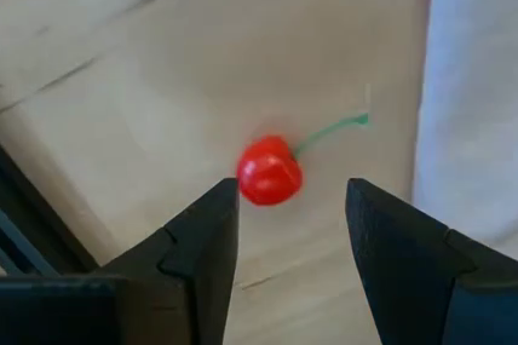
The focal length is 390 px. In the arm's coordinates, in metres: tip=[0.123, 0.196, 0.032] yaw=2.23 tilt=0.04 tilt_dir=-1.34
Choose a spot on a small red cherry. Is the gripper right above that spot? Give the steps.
Small red cherry: at (268, 167)
Going straight down, the gripper lands at: (295, 139)
Offset right in the picture ≈ -0.009 m
Offset up in the picture ≈ -0.005 m
Picture right, in the arm's axes = (cos(yaw), sin(yaw)) = (cos(2.23), sin(2.23)) = (-0.612, 0.790)
Picture up, in the arm's axes = (-sin(yaw), cos(yaw)) = (-0.790, -0.612)
Move = offset right × picture right + offset up × picture up = -0.009 × (-0.612, 0.790) + (-0.005) × (-0.790, -0.612) = (0.009, -0.004) m
Goal = tip + move = (0.123, 0.196) + (0.009, -0.004) = (0.132, 0.192) m
Length of the move = √(0.009² + (-0.004)²) = 0.010 m
Lined up (within 0.02 m)? 0.010 < 0.02, so yes
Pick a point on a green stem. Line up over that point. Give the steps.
Green stem: at (360, 120)
Going straight down, the gripper lands at: (295, 139)
Offset right in the picture ≈ 0.025 m
Offset up in the picture ≈ 0.008 m
Picture right, in the arm's axes = (cos(yaw), sin(yaw)) = (cos(2.23), sin(2.23)) = (-0.612, 0.790)
Picture up, in the arm's axes = (-sin(yaw), cos(yaw)) = (-0.790, -0.612)
Move = offset right × picture right + offset up × picture up = 0.025 × (-0.612, 0.790) + 0.008 × (-0.790, -0.612) = (-0.022, 0.015) m
Goal = tip + move = (0.123, 0.196) + (-0.022, 0.015) = (0.101, 0.211) m
Length of the move = √((-0.022)² + 0.015²) = 0.027 m
Lined up before the move (within 0.02 m)? 0.027 ≥ 0.02, so no
